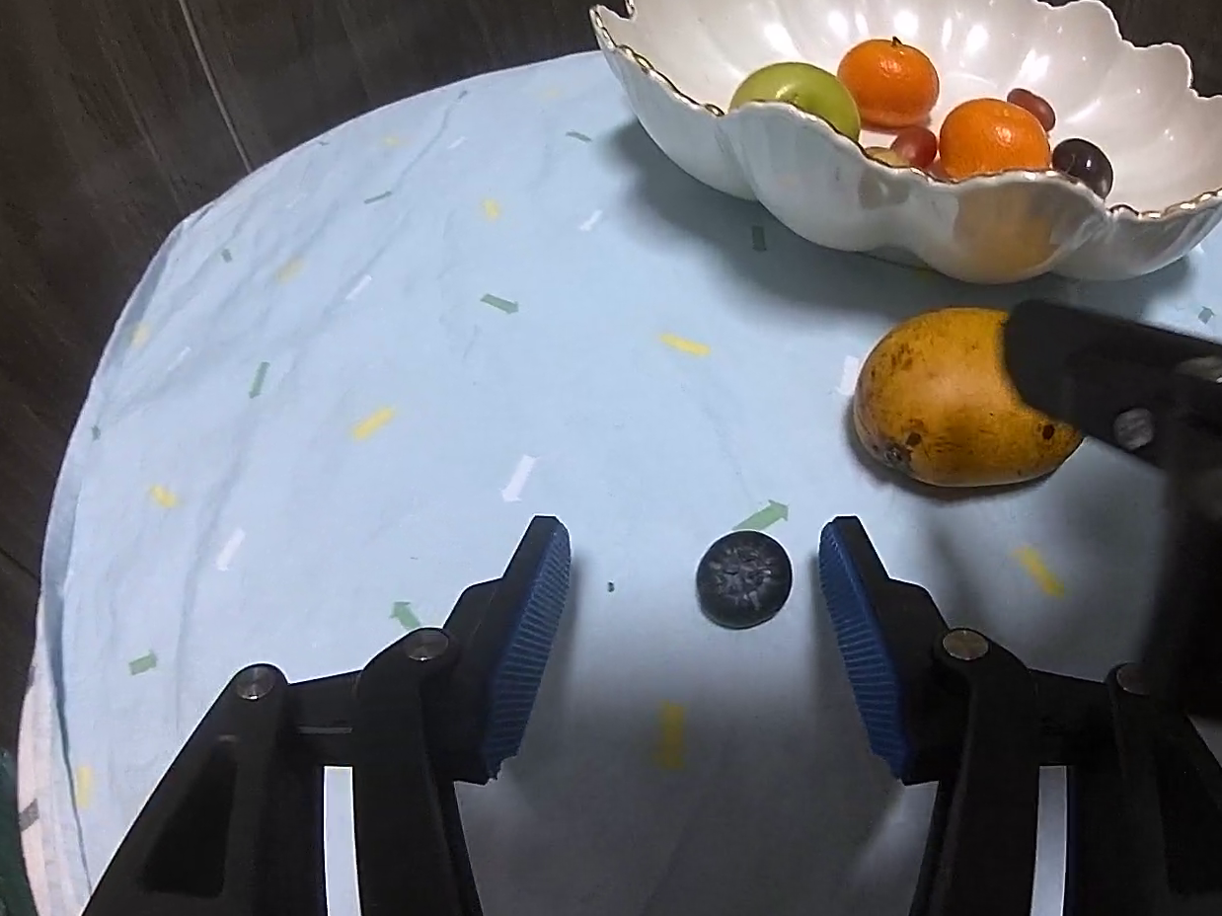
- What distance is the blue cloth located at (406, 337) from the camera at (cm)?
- Roughly 19.2 centimetres
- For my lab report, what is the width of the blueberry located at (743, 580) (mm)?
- Roughly 21 millimetres
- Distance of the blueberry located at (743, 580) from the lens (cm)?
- Roughly 12.5 centimetres
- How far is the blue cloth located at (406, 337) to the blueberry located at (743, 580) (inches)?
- Roughly 5.5 inches
